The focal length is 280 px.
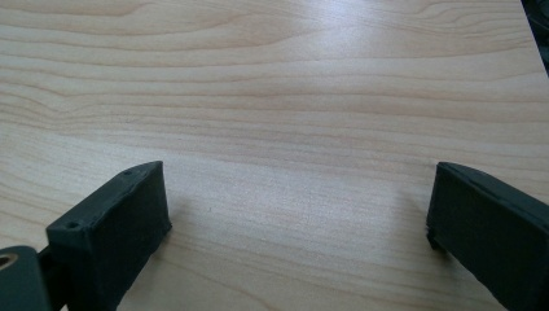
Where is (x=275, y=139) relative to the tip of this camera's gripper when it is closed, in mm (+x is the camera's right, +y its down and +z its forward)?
(-8, -13, 1)

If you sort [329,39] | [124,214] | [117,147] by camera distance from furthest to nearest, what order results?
1. [329,39]
2. [117,147]
3. [124,214]

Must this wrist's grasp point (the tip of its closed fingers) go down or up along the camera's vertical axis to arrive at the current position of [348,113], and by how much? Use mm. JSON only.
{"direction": "up", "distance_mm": 24}

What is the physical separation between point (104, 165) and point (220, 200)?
4.8 cm

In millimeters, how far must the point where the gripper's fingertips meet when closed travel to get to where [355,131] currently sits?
29

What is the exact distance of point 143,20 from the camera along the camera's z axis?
0.478 feet

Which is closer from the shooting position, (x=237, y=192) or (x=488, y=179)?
(x=488, y=179)

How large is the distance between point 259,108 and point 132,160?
55 millimetres

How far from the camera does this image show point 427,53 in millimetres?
134

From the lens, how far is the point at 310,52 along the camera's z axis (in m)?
0.14

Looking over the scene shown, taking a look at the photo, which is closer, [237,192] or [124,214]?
[124,214]

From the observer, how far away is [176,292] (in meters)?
0.09

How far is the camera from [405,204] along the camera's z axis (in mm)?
101

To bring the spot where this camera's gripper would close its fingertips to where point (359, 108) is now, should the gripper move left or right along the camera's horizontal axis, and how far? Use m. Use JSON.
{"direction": "right", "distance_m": 0.027}

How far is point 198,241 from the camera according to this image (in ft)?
0.31

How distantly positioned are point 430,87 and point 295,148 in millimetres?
69

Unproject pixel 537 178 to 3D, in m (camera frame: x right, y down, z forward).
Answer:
(0.099, 0.009, 0.105)

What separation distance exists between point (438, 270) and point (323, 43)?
0.351 ft

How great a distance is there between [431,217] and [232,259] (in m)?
0.06

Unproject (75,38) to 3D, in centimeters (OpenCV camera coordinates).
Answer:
(-9.9, -5.8, 14.0)

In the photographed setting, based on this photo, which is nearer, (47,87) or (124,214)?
(124,214)

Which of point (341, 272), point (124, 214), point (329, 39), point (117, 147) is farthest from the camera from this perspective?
point (329, 39)

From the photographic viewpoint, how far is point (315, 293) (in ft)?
0.29

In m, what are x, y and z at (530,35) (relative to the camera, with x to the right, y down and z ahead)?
(0.127, -0.059, 0.139)

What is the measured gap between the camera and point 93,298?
5.7 cm

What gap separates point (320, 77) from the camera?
12.8 centimetres
